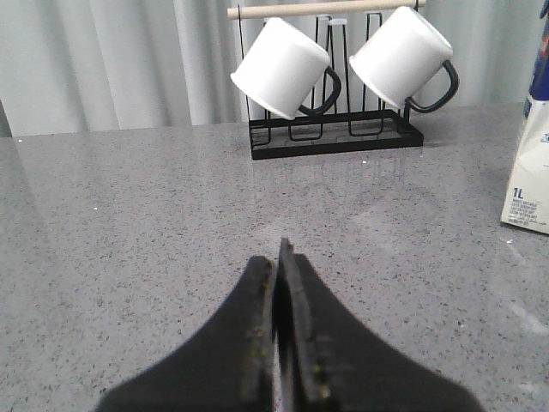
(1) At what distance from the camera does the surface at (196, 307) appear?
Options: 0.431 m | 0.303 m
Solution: 0.303 m
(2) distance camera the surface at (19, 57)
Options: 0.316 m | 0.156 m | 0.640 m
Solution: 0.640 m
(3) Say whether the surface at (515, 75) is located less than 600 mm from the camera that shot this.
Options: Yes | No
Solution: No
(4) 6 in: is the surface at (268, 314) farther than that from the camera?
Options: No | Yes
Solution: No
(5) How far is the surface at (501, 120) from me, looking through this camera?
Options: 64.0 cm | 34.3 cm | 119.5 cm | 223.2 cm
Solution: 64.0 cm
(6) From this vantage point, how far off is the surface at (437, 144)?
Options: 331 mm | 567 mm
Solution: 567 mm
